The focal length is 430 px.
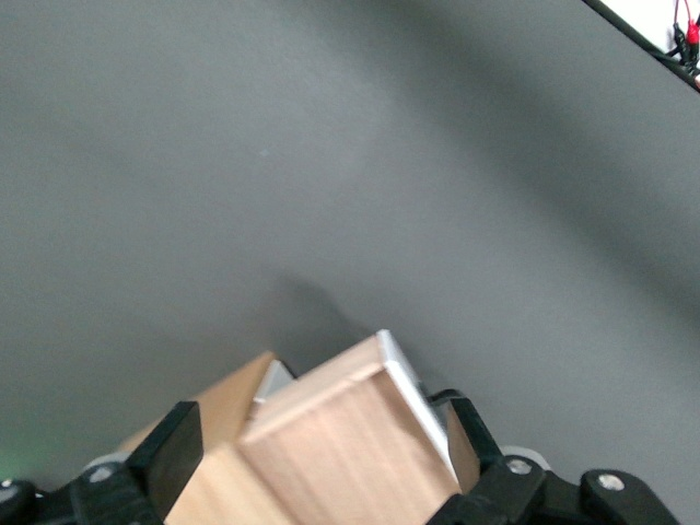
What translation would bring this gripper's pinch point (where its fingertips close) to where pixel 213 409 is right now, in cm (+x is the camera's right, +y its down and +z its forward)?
(-14.7, 9.9, 31.3)

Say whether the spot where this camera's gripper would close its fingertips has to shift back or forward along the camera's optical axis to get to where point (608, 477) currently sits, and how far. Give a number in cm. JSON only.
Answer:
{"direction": "back", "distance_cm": 6.6}

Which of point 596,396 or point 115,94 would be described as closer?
point 115,94

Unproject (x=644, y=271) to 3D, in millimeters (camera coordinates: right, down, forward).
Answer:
(370, 6, 533)

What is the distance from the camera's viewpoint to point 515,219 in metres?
0.523

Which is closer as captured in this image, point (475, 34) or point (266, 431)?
point (266, 431)

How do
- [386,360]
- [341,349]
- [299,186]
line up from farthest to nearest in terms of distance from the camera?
[341,349] > [299,186] > [386,360]

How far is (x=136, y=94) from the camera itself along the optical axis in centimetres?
50.2

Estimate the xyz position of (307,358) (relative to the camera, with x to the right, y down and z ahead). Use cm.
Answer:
(-6.1, 12.2, 56.8)

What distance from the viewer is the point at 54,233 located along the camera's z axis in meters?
0.540

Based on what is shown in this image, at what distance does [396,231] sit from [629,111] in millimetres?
306

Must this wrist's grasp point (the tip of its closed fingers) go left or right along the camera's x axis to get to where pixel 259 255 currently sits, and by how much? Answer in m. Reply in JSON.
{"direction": "left", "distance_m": 0.109}

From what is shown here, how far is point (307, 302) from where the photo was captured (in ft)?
1.810

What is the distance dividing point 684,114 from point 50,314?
0.833m

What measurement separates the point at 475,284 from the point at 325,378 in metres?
0.240

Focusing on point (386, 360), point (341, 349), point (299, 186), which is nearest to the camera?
point (386, 360)

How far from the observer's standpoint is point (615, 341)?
0.554 meters

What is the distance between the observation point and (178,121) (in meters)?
0.508

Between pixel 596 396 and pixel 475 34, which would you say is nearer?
pixel 475 34

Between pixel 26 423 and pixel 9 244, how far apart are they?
26.0 cm

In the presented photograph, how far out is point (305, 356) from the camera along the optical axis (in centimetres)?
56.7

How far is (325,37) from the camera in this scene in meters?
0.485

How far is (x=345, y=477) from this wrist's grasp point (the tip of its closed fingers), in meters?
0.344

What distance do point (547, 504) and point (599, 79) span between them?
0.533 metres

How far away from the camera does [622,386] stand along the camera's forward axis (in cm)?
56.6

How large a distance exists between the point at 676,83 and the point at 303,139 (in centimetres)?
43.8

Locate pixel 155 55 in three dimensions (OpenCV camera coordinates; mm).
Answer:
(-231, -248, 492)
